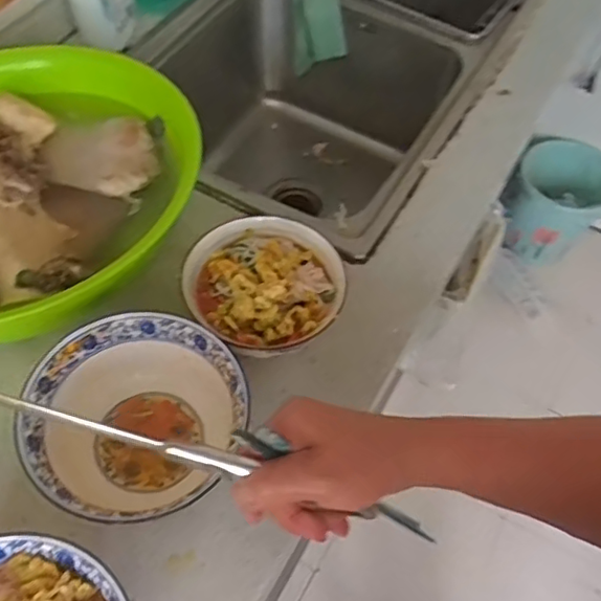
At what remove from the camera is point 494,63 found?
84.8 cm

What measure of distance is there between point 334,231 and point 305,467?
0.389 m

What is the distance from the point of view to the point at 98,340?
1.698 feet

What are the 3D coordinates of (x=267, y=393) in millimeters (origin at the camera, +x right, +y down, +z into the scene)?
(-31, 86, 564)

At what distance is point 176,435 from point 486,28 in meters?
0.726

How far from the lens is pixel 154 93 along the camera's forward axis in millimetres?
637

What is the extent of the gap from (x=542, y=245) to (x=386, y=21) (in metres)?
0.843

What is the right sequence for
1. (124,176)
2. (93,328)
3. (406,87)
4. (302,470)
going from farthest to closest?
(406,87) → (124,176) → (93,328) → (302,470)

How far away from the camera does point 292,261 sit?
1.851 feet

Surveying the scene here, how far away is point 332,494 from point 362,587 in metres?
0.920

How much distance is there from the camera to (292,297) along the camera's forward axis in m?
0.552

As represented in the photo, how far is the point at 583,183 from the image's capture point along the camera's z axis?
1.492 m

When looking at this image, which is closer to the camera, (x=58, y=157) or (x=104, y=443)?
(x=104, y=443)

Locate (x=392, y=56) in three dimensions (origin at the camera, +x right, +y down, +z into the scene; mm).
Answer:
(129, -341, 907)

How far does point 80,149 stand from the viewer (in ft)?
2.093

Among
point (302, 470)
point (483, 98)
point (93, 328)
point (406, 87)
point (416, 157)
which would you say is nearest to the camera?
point (302, 470)

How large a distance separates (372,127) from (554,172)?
71.9 cm

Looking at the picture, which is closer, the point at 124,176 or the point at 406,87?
the point at 124,176

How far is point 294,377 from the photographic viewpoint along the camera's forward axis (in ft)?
1.901

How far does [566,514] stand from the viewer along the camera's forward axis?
0.347 metres

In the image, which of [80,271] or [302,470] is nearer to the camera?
[302,470]

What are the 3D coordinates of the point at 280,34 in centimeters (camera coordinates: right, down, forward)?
(-3.0, -39.6, 97.1)
